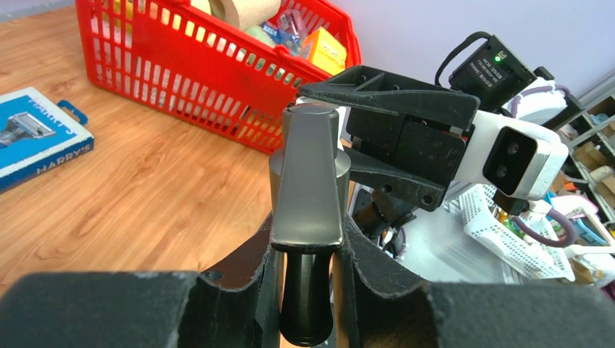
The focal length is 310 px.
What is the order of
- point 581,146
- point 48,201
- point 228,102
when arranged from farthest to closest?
point 581,146
point 228,102
point 48,201

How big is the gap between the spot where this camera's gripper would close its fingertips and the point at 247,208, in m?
0.43

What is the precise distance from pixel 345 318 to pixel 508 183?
183 millimetres

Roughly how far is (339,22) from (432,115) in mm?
567

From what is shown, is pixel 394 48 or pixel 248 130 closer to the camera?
pixel 248 130

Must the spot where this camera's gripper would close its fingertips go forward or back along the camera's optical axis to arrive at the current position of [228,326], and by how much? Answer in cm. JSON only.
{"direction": "back", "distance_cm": 9.7}

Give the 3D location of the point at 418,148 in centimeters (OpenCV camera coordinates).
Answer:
(8.5, -2.2, 25.1)

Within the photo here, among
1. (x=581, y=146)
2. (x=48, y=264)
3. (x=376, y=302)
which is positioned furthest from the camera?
(x=581, y=146)

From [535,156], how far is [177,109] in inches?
21.83

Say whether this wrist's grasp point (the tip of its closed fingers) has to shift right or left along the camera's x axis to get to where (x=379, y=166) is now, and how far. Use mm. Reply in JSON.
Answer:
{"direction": "right", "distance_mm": 54}

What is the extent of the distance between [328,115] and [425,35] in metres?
0.70

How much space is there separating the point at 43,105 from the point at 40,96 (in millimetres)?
15

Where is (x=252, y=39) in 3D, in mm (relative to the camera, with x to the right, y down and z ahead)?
(-86, -196, 446)

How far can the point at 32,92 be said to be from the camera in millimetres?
444

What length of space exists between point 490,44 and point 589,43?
55.3 cm

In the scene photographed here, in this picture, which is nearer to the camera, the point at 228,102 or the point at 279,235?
the point at 279,235

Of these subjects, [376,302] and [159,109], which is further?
[159,109]

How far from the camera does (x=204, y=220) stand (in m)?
0.50

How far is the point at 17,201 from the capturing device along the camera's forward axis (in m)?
0.39

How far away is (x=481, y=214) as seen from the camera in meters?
0.84

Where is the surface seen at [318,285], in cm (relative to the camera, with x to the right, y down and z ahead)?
(0.2, 3.5, 10.0)

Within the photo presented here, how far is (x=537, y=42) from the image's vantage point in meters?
0.65

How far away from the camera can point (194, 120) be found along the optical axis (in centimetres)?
59.2

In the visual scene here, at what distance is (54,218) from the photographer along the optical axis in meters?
0.40

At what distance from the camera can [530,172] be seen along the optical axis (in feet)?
0.66

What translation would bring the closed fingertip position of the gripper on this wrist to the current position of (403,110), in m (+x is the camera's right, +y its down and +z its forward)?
(0.065, -0.064, 0.071)

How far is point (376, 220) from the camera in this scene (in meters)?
0.63
